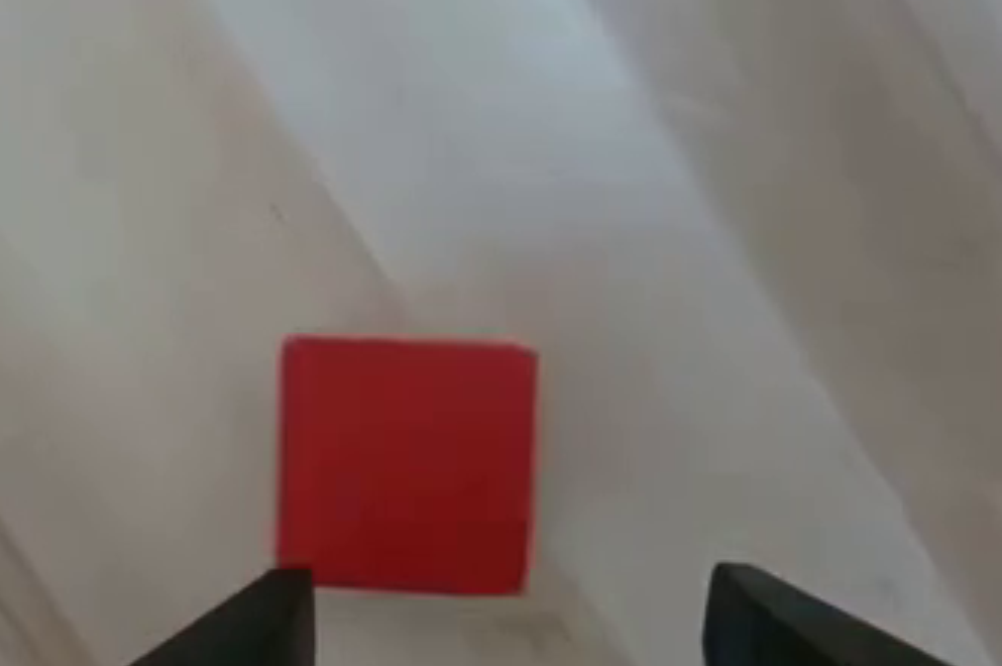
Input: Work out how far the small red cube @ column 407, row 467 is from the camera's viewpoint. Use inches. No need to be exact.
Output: Approx. 4 in.
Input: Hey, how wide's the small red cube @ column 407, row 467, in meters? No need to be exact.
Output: Approx. 0.03 m.
